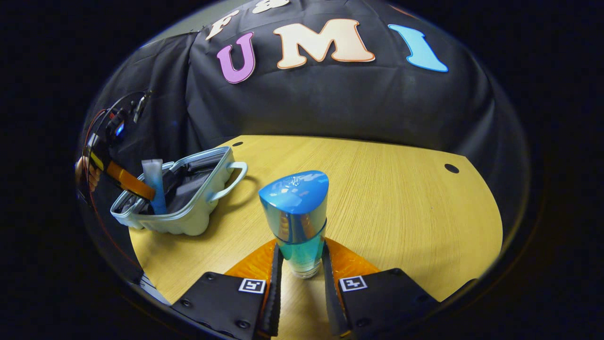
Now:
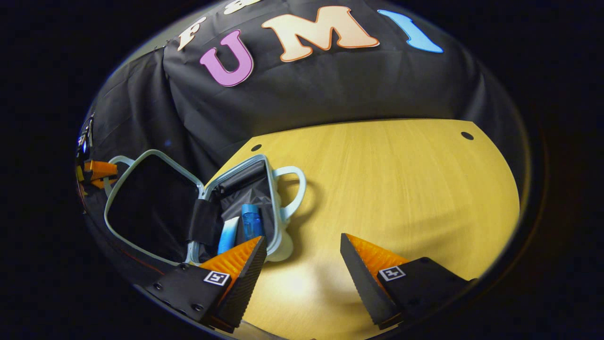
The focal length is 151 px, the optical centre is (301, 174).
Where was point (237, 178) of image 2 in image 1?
[203, 162]
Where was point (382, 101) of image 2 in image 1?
[363, 120]
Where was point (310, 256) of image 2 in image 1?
[219, 240]
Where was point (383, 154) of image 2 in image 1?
[339, 169]
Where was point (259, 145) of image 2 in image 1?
[241, 142]
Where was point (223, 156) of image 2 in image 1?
[210, 145]
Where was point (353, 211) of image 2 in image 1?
hidden
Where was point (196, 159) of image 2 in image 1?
[187, 142]
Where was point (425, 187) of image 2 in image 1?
[368, 209]
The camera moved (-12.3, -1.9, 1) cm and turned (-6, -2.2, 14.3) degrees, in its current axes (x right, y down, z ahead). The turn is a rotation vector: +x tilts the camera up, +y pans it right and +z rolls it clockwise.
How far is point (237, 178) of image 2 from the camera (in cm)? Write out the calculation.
In image 1: (203, 162)
Lens distortion: too large to triangulate
Depth ≈ 42.0 cm
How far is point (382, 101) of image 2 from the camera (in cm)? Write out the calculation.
In image 1: (363, 120)
Lens distortion: too large to triangulate
Depth ≈ 43.9 cm
